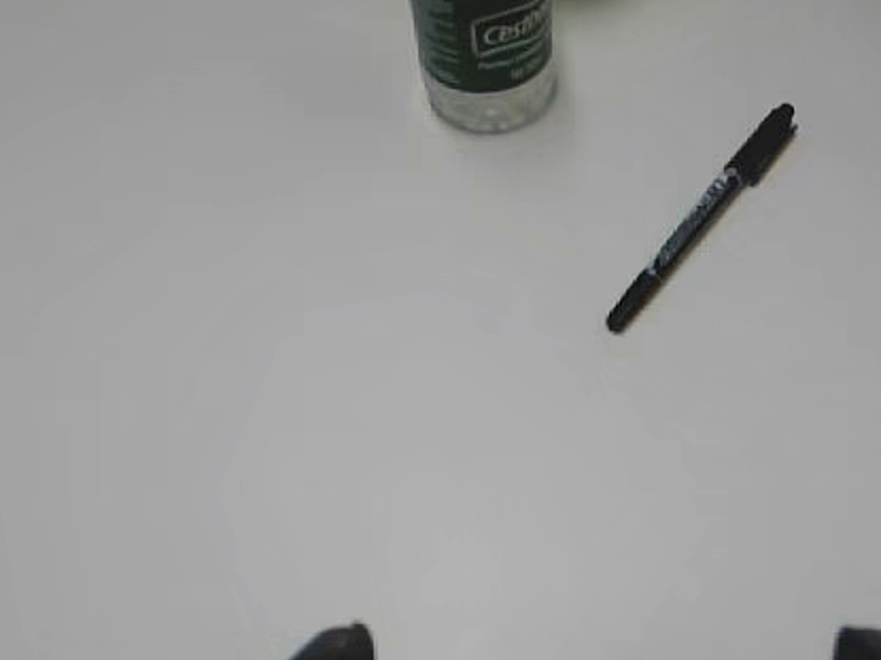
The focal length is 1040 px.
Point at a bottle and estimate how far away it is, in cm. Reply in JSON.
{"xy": [482, 3], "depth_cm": 40.9}
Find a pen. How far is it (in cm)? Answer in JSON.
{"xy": [771, 136], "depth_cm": 45.7}
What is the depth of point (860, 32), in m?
0.502
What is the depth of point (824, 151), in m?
0.464
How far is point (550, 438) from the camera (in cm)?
39.2
